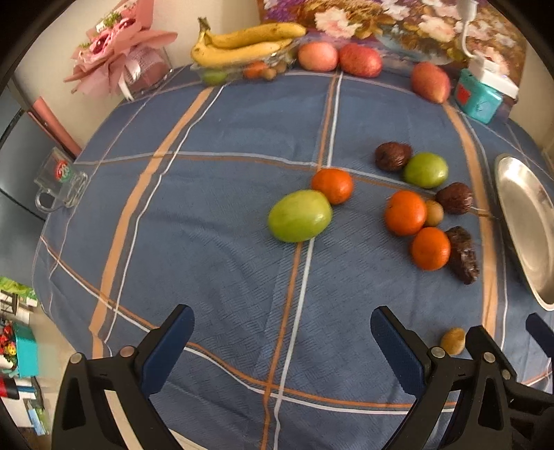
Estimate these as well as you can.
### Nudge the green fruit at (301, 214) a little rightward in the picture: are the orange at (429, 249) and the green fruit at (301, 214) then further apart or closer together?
closer together

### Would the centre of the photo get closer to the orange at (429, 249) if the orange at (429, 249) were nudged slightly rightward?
no

